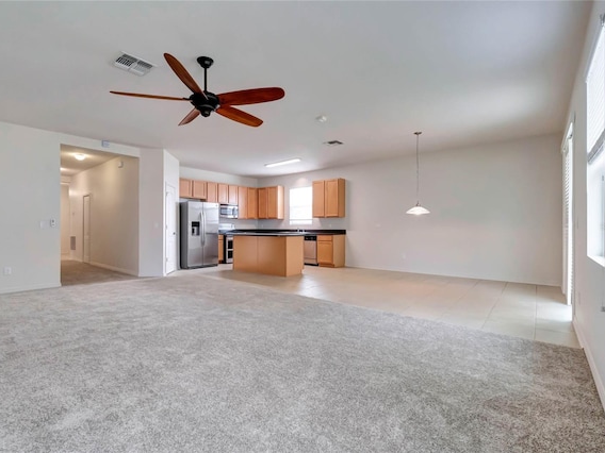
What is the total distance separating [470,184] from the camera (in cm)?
631

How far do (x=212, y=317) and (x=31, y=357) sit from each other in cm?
158

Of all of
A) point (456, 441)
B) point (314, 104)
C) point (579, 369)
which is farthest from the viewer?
point (314, 104)

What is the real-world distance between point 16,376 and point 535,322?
477 centimetres

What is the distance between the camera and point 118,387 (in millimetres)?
1969

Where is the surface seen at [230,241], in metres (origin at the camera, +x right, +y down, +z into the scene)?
(-2.10, 0.45, 8.76)

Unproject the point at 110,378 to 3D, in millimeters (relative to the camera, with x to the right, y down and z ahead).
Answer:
(-1347, 1061, 2092)

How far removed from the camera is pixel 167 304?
4040 millimetres

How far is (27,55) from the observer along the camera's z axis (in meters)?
2.85

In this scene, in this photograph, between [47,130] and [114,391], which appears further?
[47,130]

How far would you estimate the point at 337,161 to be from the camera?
24.8 feet

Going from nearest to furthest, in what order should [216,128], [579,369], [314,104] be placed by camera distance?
1. [579,369]
2. [314,104]
3. [216,128]

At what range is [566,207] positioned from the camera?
4715 millimetres

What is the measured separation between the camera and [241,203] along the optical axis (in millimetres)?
9550

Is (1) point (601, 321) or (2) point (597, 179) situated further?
(2) point (597, 179)

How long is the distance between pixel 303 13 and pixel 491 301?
4.29 m

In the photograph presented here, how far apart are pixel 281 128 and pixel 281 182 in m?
4.70

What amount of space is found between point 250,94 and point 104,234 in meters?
6.67

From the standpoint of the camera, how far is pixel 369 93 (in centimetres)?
373

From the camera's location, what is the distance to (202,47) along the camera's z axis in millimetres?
2731

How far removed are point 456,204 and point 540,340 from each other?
4.06 metres

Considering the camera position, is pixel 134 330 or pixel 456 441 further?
pixel 134 330

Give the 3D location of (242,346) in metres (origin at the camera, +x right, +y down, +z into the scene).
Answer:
(-0.54, 1.06, 2.67)
